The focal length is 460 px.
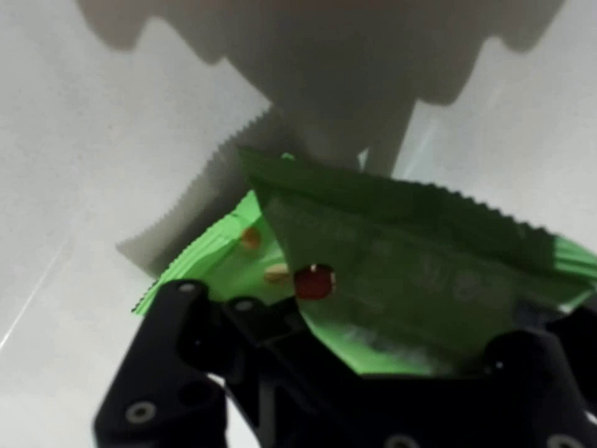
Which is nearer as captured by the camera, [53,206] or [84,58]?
[84,58]

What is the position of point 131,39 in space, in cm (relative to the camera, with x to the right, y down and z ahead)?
(-4.6, -5.1, 12.5)

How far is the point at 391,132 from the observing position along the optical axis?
14.5cm

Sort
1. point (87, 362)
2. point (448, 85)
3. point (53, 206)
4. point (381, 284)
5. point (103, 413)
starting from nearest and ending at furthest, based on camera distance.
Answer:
point (103, 413) → point (381, 284) → point (448, 85) → point (53, 206) → point (87, 362)

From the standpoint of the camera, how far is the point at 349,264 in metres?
0.116

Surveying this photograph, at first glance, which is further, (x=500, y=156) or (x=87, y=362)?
(x=87, y=362)

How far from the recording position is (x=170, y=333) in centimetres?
10.6

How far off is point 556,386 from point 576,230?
109 mm

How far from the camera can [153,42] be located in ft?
0.412

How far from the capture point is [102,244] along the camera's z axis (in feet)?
0.562

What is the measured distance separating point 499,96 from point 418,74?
2.6cm

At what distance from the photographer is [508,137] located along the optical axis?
0.484 ft

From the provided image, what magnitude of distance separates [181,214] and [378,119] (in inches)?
2.99

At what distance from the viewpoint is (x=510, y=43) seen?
129mm

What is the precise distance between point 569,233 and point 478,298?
0.295ft

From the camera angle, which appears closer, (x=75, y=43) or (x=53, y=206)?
(x=75, y=43)

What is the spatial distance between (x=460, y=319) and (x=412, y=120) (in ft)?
0.212

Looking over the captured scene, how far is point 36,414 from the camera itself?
24.7cm

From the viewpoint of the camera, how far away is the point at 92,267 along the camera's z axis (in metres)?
0.179

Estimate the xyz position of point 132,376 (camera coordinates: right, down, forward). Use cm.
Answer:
(-3.4, 3.1, 9.2)

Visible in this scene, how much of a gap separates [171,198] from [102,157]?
26 mm

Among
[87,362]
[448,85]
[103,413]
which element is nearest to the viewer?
[103,413]

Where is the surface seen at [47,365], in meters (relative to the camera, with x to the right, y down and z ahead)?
(-0.122, 0.069, 0.218)
